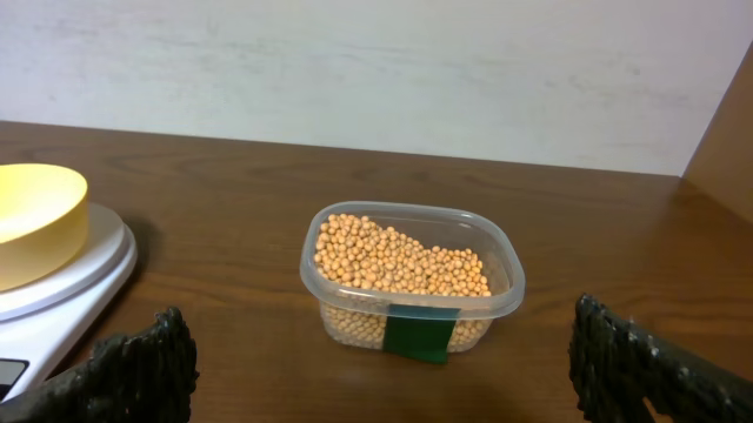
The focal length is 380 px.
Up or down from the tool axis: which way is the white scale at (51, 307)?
Down
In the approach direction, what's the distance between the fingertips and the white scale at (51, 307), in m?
Approximately 0.14 m
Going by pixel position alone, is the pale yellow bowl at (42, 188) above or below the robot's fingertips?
Above
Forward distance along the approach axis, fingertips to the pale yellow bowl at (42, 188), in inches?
Approximately 8 in
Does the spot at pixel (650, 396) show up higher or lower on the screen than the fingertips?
Lower
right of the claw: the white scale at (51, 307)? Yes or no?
No
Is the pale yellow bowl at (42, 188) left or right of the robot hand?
Left
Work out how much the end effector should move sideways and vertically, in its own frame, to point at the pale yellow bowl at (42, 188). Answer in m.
0.27 m to the left and 0.04 m down
